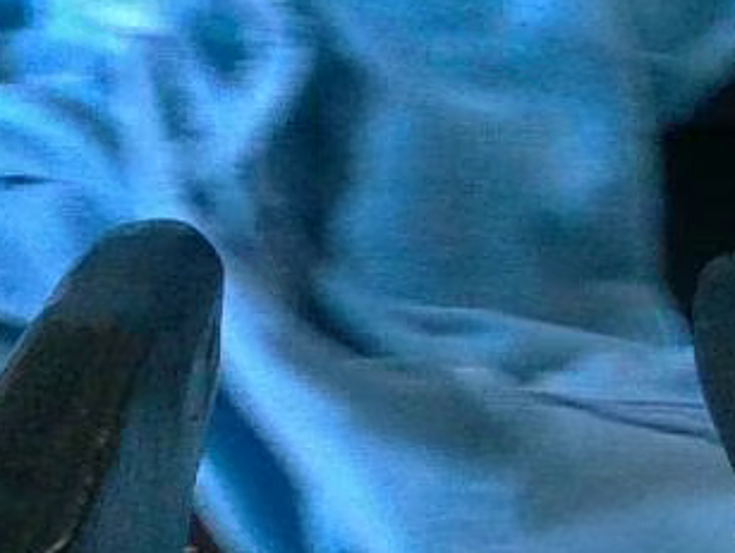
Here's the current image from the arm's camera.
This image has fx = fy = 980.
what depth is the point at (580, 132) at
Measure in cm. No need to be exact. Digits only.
15
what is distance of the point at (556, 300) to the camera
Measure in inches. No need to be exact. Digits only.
6
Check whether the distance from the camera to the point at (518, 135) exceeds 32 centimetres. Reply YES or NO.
NO
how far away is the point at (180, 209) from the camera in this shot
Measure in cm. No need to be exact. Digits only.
15
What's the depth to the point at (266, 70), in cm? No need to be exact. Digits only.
15
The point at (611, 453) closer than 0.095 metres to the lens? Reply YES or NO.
NO
